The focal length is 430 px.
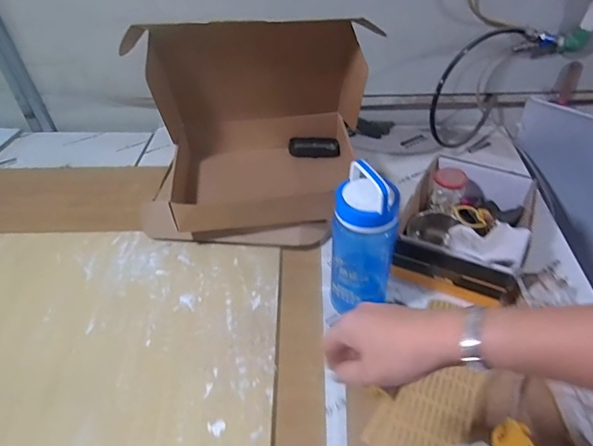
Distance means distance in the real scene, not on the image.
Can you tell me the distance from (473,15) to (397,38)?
0.184 meters

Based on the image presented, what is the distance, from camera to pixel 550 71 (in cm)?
111.2

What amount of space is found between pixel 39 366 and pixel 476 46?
1171mm

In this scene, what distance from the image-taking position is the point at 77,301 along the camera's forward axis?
2.658ft

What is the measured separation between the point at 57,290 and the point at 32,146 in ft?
2.036

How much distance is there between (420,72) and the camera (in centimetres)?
114.8

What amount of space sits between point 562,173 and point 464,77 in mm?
404

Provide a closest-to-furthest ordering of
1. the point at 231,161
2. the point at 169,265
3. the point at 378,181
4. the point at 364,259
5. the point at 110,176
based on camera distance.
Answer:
the point at 378,181 < the point at 364,259 < the point at 169,265 < the point at 231,161 < the point at 110,176

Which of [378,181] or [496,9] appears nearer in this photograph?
[378,181]

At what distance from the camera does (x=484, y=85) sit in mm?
1155

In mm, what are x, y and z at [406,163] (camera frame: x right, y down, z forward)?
(292, -159, 1133)

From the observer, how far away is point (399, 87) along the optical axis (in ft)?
3.884

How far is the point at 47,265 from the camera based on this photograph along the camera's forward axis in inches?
34.47

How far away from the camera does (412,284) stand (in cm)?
83.6

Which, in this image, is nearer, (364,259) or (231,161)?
(364,259)

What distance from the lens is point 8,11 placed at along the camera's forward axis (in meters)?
1.082

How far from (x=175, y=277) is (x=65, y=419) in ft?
0.961

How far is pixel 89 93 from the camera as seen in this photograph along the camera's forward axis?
121.2 cm

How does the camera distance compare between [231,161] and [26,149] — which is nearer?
[231,161]

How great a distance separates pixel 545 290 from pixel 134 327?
0.738 meters

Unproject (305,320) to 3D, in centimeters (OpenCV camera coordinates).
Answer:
(1.7, 18.6, 80.9)

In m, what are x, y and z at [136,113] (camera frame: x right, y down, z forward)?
(-0.463, -0.317, 1.230)

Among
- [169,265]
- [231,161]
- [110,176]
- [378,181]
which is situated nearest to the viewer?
[378,181]
